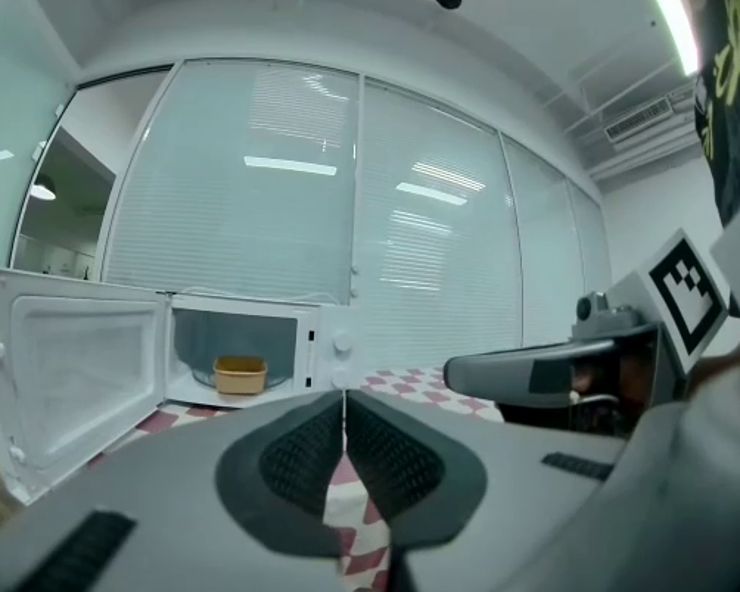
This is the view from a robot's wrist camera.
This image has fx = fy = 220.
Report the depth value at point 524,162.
57.9 inches.
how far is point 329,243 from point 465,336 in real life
31.5 inches.
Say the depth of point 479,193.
47.6 inches.
